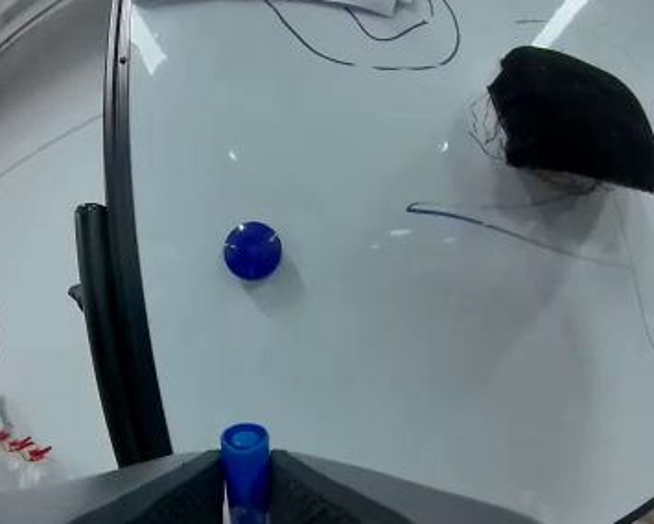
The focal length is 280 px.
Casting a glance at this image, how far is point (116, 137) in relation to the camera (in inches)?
5.65

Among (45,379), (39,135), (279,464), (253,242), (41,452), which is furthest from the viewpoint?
(39,135)

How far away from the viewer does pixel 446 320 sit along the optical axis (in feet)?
0.48

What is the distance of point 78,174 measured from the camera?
106.1cm

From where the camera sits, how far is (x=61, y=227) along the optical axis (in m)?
1.02

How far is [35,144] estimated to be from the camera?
1064 millimetres

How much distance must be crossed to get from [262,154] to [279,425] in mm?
150

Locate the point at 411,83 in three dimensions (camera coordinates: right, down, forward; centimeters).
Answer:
(5.3, -10.4, 16.0)

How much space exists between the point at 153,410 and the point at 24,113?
2.32 meters

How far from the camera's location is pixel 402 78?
0.16 m

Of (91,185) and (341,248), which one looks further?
(91,185)

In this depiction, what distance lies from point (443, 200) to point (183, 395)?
18.1 cm

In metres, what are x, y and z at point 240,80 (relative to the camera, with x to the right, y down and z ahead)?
(-0.046, -0.112, 0.154)

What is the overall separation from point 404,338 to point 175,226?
5.43 inches

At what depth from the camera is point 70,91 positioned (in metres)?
1.12

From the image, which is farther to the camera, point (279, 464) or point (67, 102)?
point (67, 102)

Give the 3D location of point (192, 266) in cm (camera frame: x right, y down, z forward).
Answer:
(-7.2, 0.1, 14.0)

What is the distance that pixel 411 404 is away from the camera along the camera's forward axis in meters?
0.14

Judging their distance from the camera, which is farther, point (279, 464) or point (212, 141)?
point (212, 141)

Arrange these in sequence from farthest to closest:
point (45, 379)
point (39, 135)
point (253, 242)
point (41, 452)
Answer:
point (39, 135), point (45, 379), point (41, 452), point (253, 242)

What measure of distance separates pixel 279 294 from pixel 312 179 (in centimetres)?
6.3

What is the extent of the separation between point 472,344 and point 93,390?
152.0 centimetres

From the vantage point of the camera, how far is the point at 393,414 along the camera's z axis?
0.456ft
